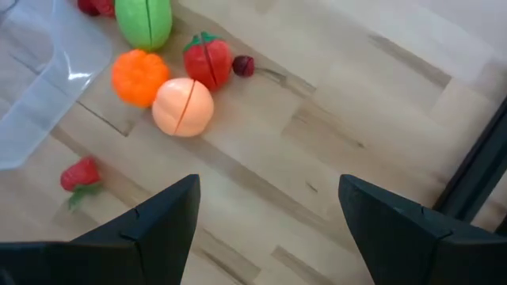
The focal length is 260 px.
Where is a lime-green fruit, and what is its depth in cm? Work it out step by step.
Pixel: (143, 15)
Edges: (119, 25), (171, 25)
Size in the image = 171 − 119 = 52 px
True size ≈ 4.6 cm
Depth = focal length × true size / size in the image = 260 × 4.6 / 52 = 23.0 cm
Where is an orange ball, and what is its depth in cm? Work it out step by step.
Pixel: (182, 108)
Edges: (152, 107), (213, 107)
Size in the image = 213 − 152 = 61 px
True size ≈ 5.2 cm
Depth = focal length × true size / size in the image = 260 × 5.2 / 61 = 22.2 cm
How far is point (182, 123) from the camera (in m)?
0.214
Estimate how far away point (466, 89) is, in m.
0.234
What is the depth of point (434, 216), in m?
0.070
